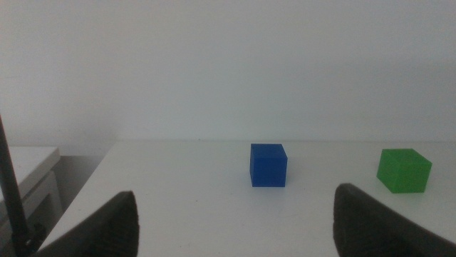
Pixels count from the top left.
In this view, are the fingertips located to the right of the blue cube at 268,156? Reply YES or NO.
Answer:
NO
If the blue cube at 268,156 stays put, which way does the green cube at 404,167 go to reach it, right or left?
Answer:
left
